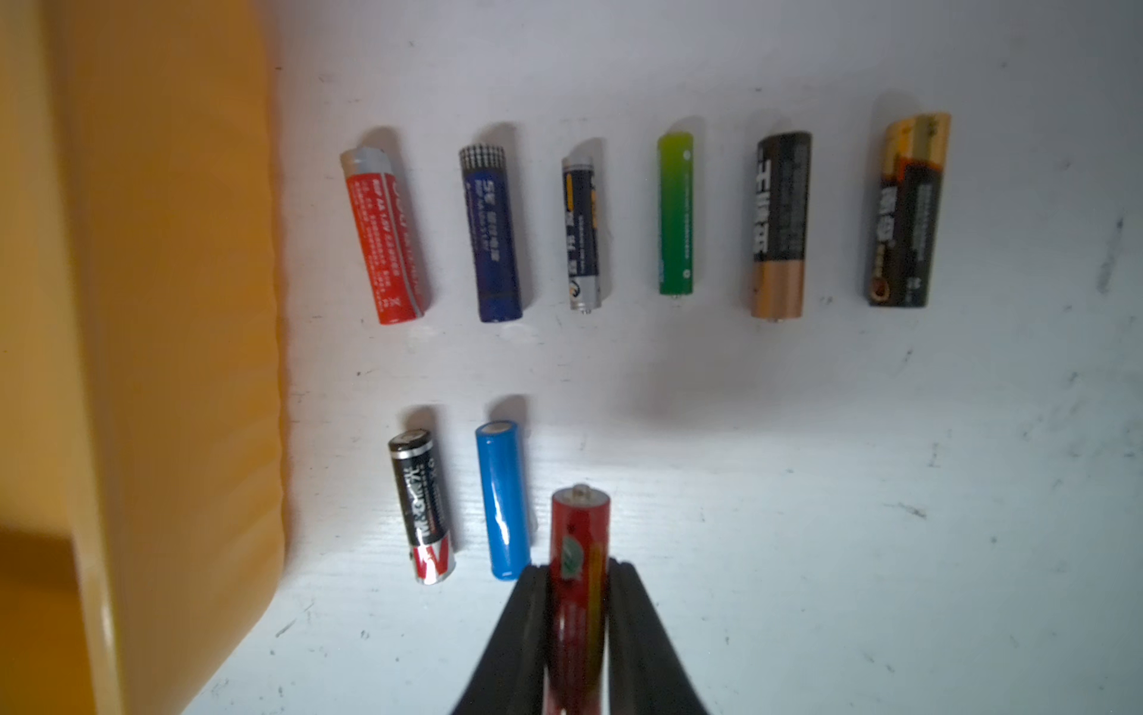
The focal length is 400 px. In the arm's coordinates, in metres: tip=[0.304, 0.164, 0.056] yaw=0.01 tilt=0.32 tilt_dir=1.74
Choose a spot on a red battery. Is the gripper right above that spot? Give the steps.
Red battery: pixel (580, 532)
Spot straight below the gripper: (572, 583)
Offset right in the picture ~ 0.001 m
Offset up in the picture ~ 0.020 m
Picture right, in the arm's axes = (cos(yaw), sin(yaw)) = (cos(0.01), sin(0.01)) = (1.000, 0.010)
Picture up, in the arm's axes = (-sin(yaw), cos(yaw)) = (-0.010, 1.000)
Move = offset right * picture right + offset up * picture up = 0.001 * (1.000, 0.010) + 0.020 * (-0.010, 1.000) = (0.001, 0.020) m
Goal = tip + move = (0.304, 0.164) + (0.001, 0.020) = (0.305, 0.184) m
Length of the move = sqrt(0.001**2 + 0.020**2) = 0.02002 m
Lined up (within 0.02 m)? 0.02002 >= 0.02, so no
